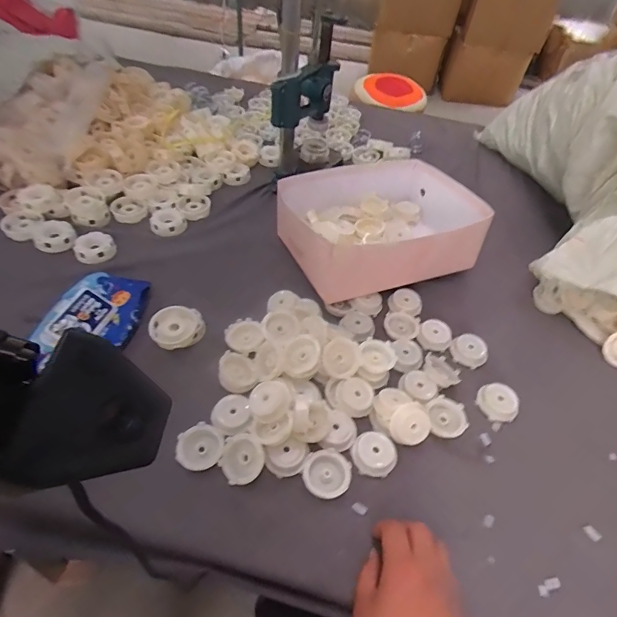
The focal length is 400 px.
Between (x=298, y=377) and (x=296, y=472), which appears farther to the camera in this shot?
(x=298, y=377)

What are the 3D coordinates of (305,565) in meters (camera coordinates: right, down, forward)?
(-0.003, 0.279, 0.432)

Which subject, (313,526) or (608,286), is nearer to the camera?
(313,526)

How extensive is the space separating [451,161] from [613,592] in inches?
35.05

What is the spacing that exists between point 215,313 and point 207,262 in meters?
0.093

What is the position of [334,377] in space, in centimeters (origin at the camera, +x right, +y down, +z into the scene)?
(3.5, 9.2, 53.5)

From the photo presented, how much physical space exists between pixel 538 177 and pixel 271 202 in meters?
0.607

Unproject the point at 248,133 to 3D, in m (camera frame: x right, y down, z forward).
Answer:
(-0.144, -0.419, 0.951)

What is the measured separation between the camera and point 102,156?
28.74 inches

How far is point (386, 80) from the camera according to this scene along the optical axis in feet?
5.643

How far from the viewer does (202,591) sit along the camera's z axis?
98.1cm

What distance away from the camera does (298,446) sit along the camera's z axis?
0.479 meters

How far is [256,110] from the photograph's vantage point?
3.420 ft

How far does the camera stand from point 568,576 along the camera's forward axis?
1.401 ft

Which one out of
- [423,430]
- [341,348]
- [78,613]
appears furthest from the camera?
[78,613]

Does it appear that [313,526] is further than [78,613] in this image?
No

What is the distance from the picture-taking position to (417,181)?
78.4cm

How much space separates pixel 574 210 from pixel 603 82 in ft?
0.821

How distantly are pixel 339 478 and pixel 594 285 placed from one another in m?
0.456

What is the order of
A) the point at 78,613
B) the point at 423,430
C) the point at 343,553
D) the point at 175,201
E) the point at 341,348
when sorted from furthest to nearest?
1. the point at 78,613
2. the point at 175,201
3. the point at 341,348
4. the point at 423,430
5. the point at 343,553

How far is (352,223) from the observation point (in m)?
0.727

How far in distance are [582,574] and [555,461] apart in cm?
12.3

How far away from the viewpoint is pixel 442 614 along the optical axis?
334 mm
